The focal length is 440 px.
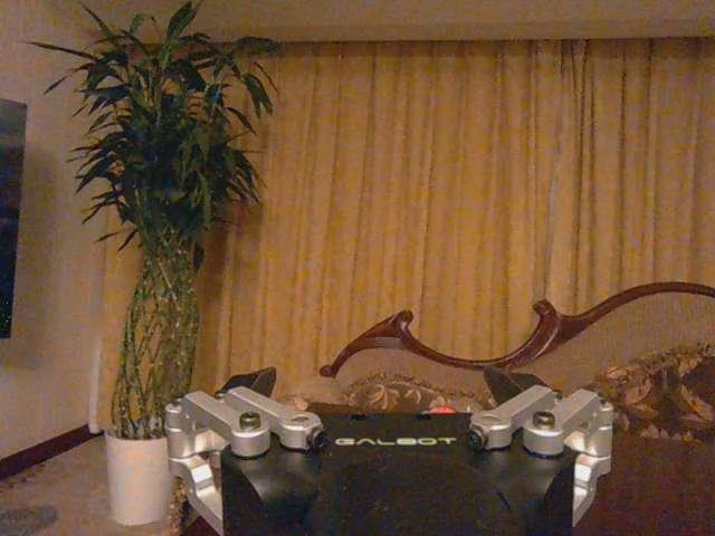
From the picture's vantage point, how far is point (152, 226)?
5.873ft

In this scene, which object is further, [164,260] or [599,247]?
[599,247]

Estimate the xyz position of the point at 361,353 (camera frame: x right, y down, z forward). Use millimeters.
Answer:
(6, 329, 1819)

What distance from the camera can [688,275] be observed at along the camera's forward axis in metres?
2.149

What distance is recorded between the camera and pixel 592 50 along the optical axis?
7.458ft

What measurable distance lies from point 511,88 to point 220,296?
192.3 centimetres

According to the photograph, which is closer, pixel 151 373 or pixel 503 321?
pixel 151 373

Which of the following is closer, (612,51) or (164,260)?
(164,260)

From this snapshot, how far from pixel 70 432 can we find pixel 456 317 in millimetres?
2190

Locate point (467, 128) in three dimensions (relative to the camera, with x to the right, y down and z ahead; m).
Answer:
(0.570, -0.768, 2.328)

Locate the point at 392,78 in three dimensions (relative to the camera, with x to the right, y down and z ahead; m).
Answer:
(0.178, -1.063, 2.388)

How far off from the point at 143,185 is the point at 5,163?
0.541 metres

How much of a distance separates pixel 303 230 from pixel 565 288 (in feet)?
4.605

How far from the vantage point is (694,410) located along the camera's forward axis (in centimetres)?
139.2

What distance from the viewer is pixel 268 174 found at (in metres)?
2.456

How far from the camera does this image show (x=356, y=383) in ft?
5.256

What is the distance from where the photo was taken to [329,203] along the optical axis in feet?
7.906

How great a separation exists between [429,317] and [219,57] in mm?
1587

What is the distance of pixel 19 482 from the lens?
6.476ft

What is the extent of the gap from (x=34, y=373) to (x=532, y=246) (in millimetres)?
2571

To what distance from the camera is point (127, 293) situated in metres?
2.478
